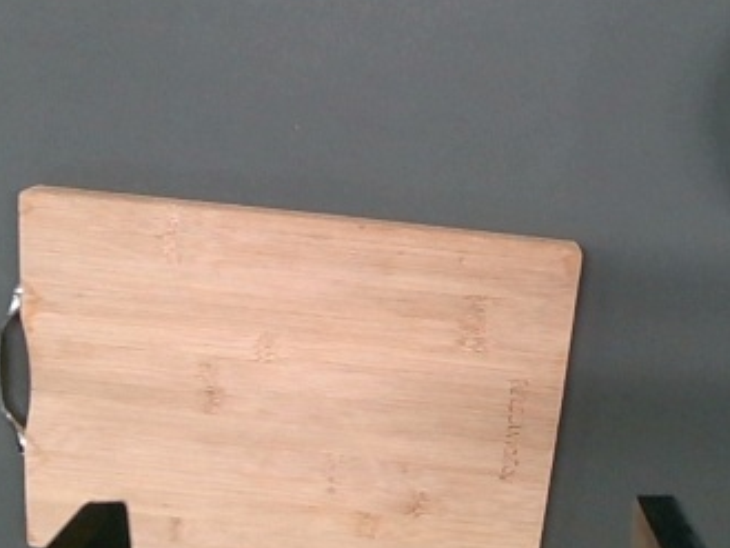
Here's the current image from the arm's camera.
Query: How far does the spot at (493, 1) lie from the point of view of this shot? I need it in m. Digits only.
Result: 0.466
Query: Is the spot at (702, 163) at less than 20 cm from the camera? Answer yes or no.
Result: no
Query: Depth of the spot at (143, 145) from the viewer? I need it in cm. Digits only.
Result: 51.3
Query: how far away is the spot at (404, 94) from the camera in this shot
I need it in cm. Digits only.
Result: 48.6
